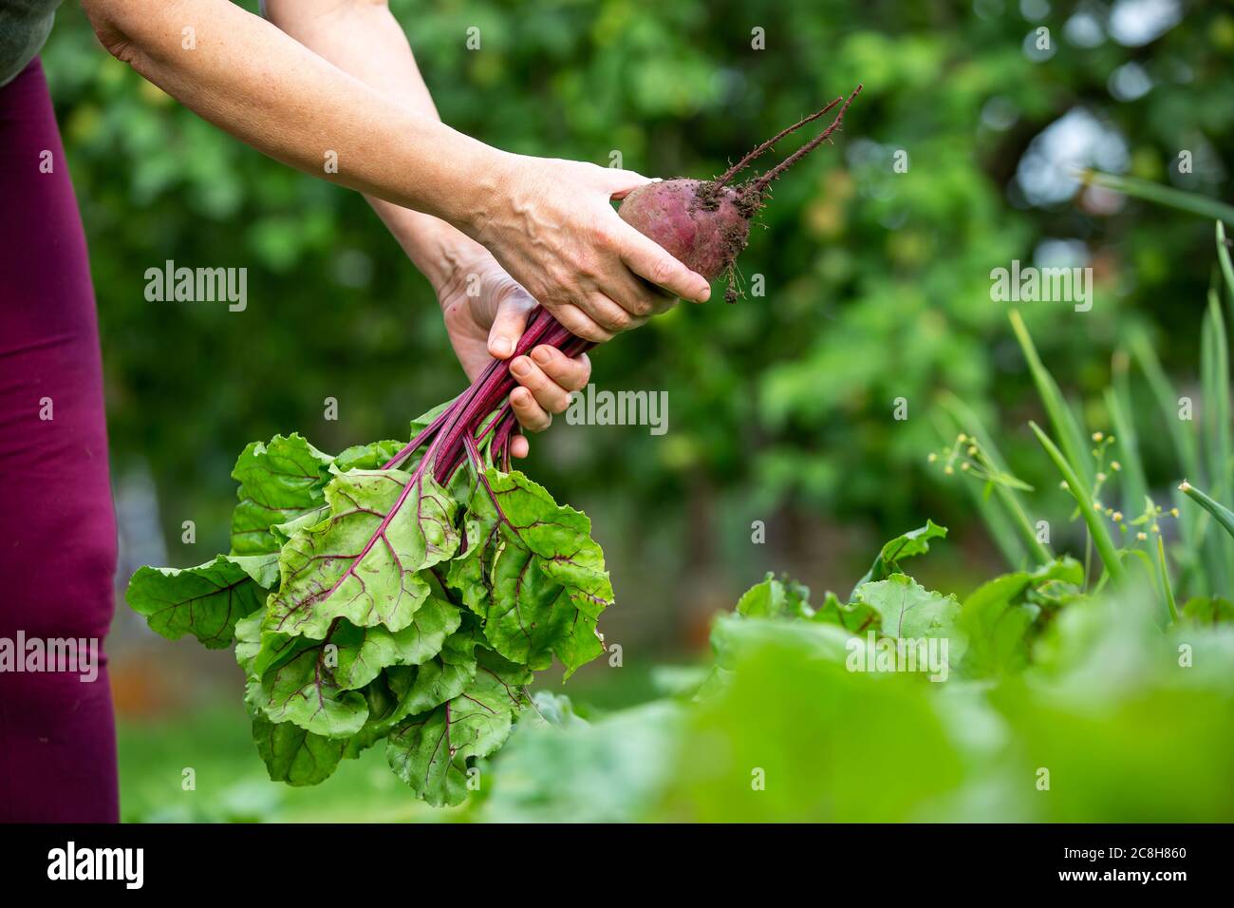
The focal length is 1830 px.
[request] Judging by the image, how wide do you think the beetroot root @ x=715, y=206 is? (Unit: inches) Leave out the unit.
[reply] 3.1
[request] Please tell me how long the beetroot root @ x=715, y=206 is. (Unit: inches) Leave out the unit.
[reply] 6.3
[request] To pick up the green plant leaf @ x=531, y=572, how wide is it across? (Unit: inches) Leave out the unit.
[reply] 3.3
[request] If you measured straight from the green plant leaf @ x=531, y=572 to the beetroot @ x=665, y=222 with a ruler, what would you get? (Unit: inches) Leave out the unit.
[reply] 9.2
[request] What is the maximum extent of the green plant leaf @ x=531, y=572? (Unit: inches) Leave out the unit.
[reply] 5.0
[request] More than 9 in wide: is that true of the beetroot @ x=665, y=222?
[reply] No
